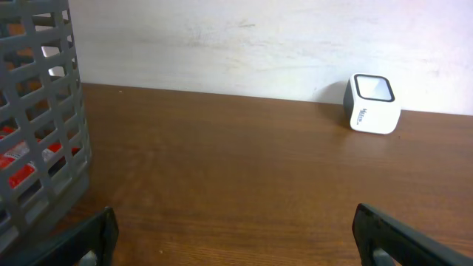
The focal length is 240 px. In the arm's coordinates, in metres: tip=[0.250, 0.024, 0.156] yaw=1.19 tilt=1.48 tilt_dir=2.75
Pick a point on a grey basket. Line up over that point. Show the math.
Grey basket: pixel (60, 188)
Where the gripper would land: below the picture
Gap right in the picture: about -0.179 m
Gap up in the picture: about 0.119 m
Picture right, in the arm's axes = (cos(yaw), sin(yaw)) = (cos(1.19), sin(1.19)) = (0.372, 0.928)
Picture up, in the arm's axes = (-sin(yaw), cos(yaw)) = (-0.928, 0.372)
Move = gap right * picture right + gap up * picture up = -0.179 * (0.372, 0.928) + 0.119 * (-0.928, 0.372) = (-0.177, -0.122) m
New position = tip + move = (0.250, 0.024) + (-0.177, -0.122) = (0.073, -0.098) m
Distance to move = sqrt((-0.177)^2 + (-0.122)^2) = 0.215 m
Lined up before the move (within 0.02 m)? 0.215 >= 0.02, so no
